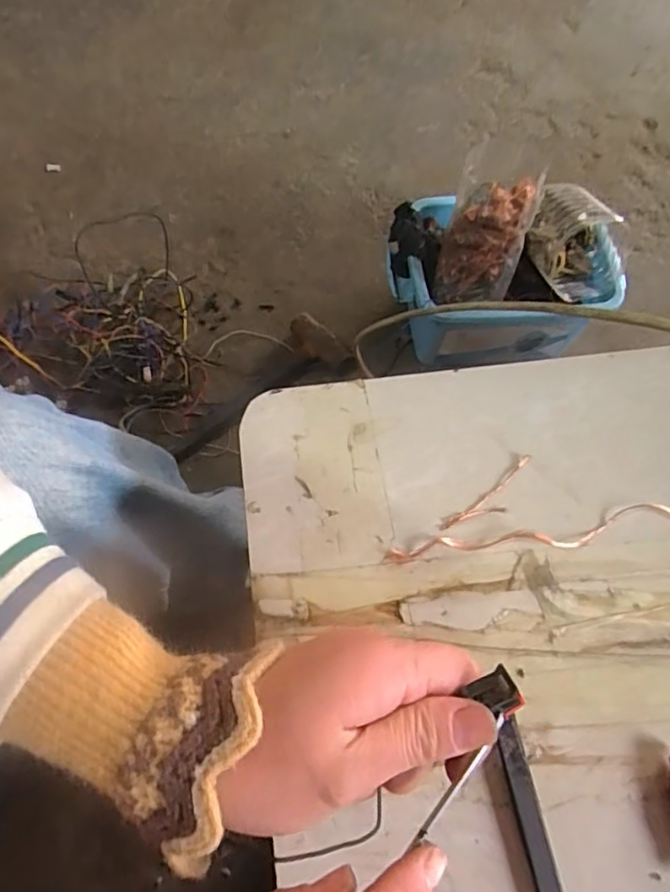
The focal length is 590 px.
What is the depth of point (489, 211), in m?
0.668
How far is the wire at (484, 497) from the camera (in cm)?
33.0
